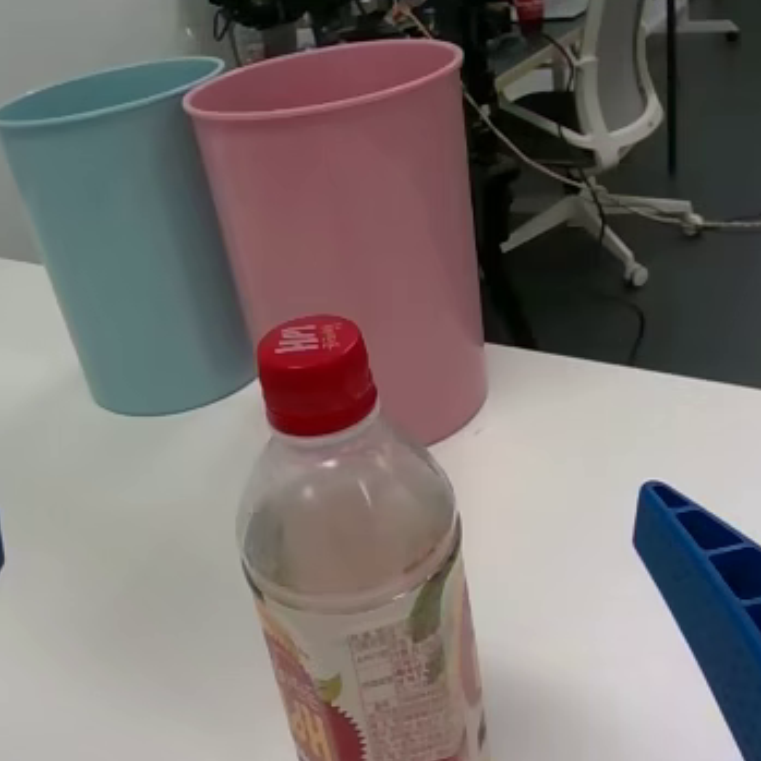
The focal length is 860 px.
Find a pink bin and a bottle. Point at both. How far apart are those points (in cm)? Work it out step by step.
Pink bin: at (343, 225), depth ≈ 45.4 cm
Bottle: at (367, 631), depth ≈ 23.9 cm
Gap in the image plane ≈ 12.6 cm
Depth gap = 45.4 - 23.9 = 21.5 cm
Distance = √(gap in the image plane² + depth gap²) = √(12.6² + 21.5²) = 24.9 cm
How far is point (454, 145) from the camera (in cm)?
47.6
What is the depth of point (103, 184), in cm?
53.6
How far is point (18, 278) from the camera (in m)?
0.91
